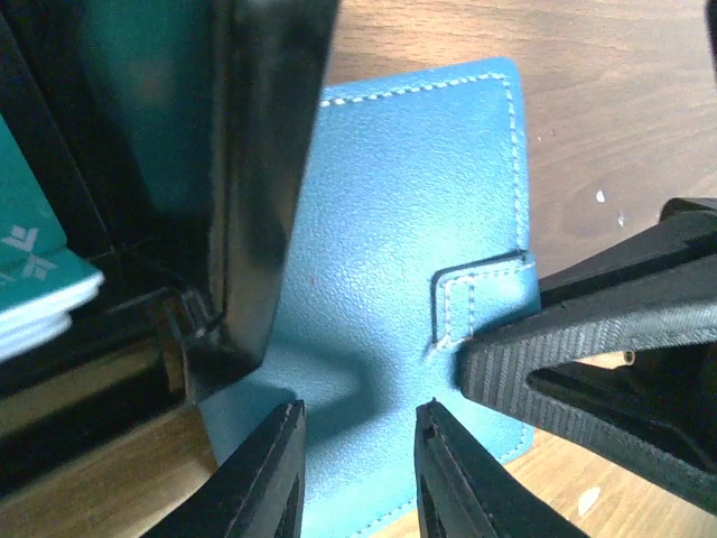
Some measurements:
Which would the camera see as farther away: the surface at [441, 506] or the surface at [508, 350]? Answer: surface at [508, 350]
Which sits closer to the camera, the card holder at [403, 224] or the surface at [639, 174], in this frame? Answer: card holder at [403, 224]
Could you estimate how far the surface at [642, 38] is from the camera in inches? No need to be exact. Digits only. Answer: 9
